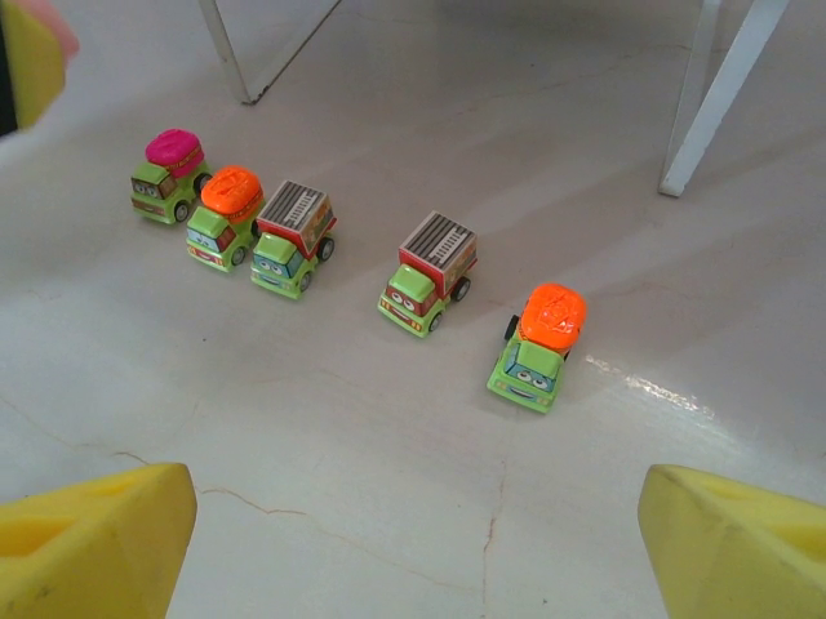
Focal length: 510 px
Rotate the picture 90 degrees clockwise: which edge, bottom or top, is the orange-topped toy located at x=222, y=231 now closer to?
top

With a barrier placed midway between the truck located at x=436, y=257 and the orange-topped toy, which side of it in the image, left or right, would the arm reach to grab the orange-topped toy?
left

